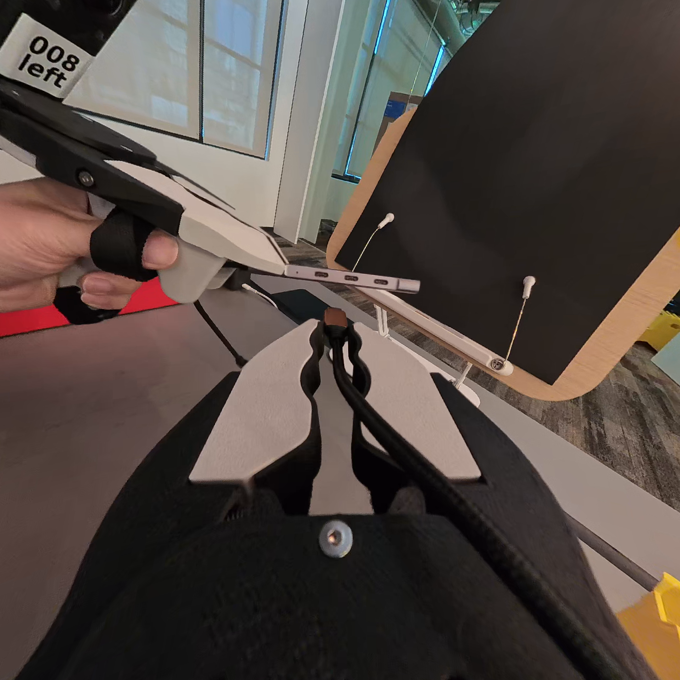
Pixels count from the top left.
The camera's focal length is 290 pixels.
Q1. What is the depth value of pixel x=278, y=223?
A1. 137.3in

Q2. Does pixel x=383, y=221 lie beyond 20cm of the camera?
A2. yes

